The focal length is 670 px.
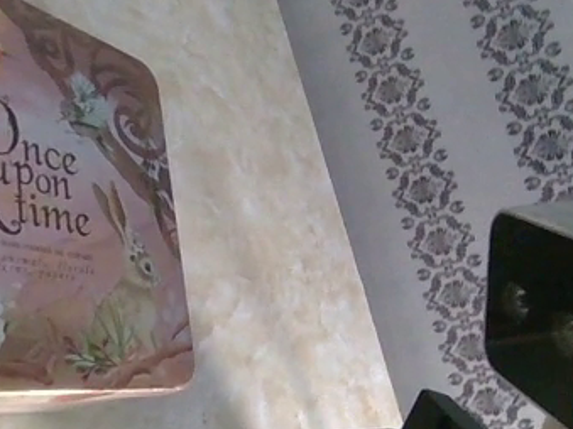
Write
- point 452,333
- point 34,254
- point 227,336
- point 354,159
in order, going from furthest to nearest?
point 354,159 → point 452,333 → point 227,336 → point 34,254

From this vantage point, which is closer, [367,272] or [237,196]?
[237,196]

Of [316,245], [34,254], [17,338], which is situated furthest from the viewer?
[316,245]

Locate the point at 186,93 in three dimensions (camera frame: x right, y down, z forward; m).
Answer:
(-0.083, -0.100, 0.553)

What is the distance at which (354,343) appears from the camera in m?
0.669

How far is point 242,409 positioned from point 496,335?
0.345 metres

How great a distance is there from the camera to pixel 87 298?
0.888 feet

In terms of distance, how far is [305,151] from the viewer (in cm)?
71.8

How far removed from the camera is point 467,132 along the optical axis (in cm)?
75.1

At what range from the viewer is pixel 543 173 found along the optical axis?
716 millimetres

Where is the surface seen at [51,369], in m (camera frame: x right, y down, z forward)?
(-0.090, 0.059, 0.242)

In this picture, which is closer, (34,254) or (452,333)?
(34,254)

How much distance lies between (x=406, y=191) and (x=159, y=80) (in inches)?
13.96

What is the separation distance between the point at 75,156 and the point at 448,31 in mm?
564

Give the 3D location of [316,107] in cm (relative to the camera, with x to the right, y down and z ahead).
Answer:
(3.4, -12.8, 83.1)

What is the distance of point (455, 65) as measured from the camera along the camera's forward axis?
2.485ft

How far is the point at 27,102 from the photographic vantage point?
27.8cm

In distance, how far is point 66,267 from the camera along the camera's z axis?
0.267m

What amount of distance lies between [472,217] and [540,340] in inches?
24.28

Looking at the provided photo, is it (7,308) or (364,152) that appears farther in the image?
(364,152)

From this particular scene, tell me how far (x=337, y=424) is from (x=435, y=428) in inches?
16.80

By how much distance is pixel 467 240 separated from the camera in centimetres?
75.0

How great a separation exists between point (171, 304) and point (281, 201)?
328 millimetres
